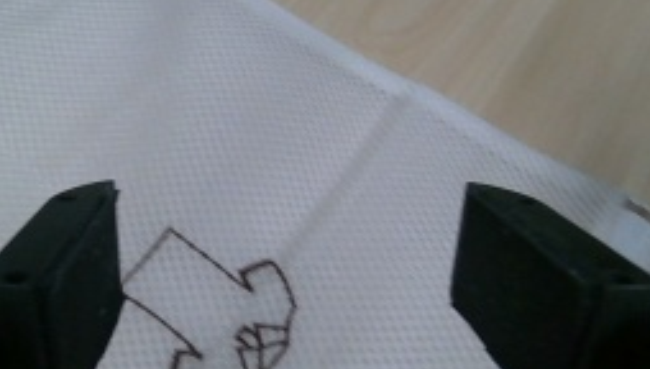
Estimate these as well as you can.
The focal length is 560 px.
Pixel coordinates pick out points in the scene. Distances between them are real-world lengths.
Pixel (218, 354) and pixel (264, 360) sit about 0.7 inches from each other.
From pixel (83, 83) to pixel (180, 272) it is 4.3 inches.
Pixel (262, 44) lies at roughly 11.2 inches from the camera.
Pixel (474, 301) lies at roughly 4.1 inches from the camera.
